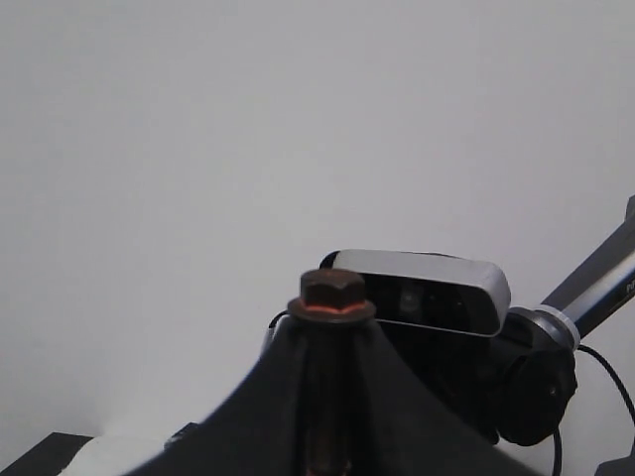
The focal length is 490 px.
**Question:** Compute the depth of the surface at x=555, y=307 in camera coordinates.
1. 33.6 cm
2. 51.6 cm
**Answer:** 1. 33.6 cm

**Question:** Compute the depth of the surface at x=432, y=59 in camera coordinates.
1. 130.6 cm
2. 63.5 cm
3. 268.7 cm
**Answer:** 2. 63.5 cm

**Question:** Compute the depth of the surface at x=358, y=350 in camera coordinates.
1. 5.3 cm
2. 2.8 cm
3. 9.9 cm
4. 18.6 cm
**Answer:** 3. 9.9 cm

